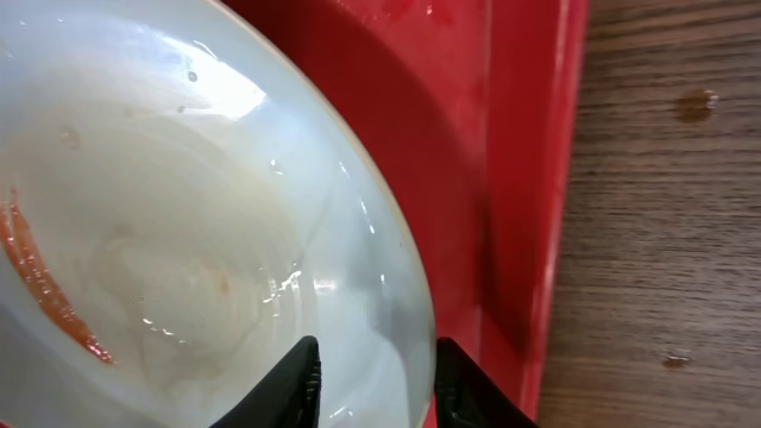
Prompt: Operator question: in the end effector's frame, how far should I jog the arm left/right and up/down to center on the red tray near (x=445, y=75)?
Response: right by 15 millimetres, up by 63 millimetres

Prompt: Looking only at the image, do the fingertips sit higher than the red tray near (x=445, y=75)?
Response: nope

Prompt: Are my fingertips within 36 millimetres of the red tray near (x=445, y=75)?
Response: nope

